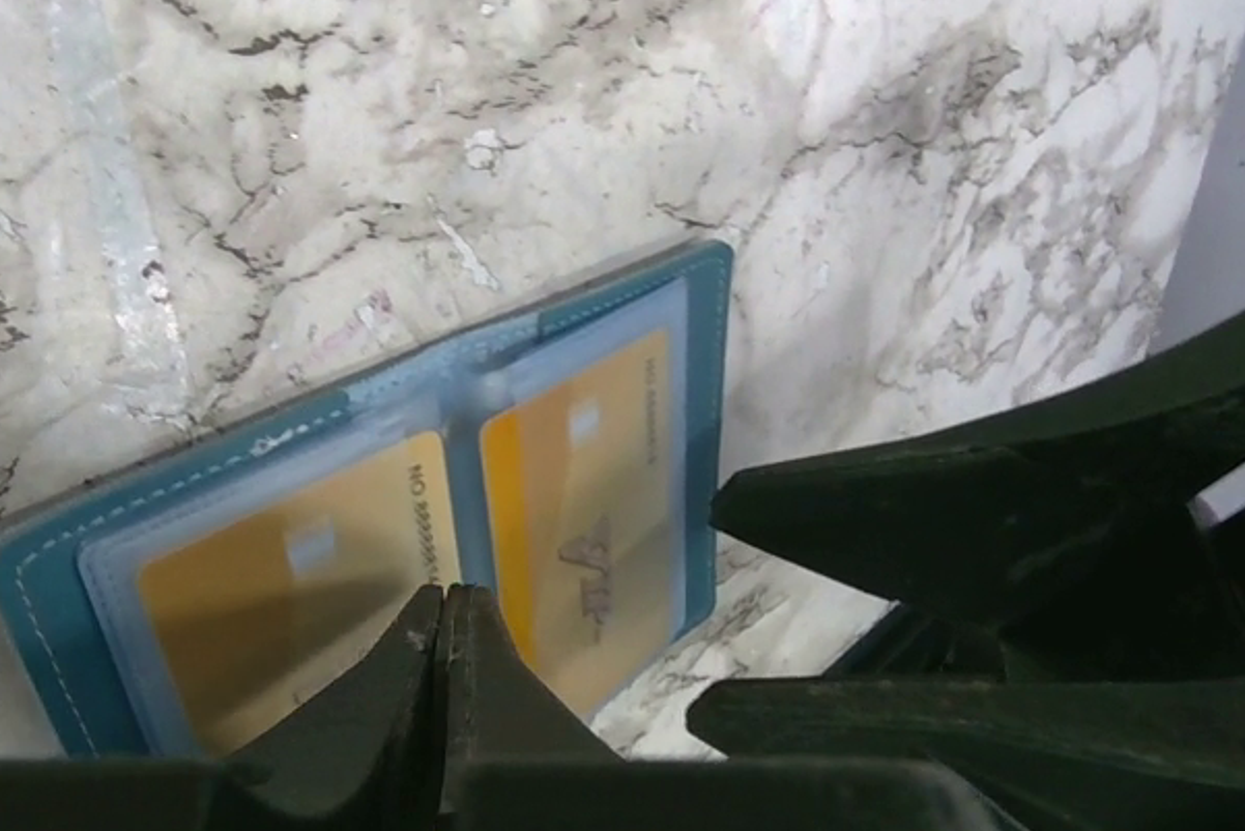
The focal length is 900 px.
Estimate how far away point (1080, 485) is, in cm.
17.5
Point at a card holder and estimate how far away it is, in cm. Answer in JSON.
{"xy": [199, 585], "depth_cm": 13.0}
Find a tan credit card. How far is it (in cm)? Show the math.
Location: (272, 599)
Endpoints: (169, 666), (453, 529)
Apparent span = sqrt((453 - 169)^2 + (666 - 529)^2) = 315 px
True span ≈ 5.3 cm
Distance from the camera = focal length * true span / apparent span = 900 * 5.3 / 315 = 15.1 cm
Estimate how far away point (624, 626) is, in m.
0.21
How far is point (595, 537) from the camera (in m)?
0.19
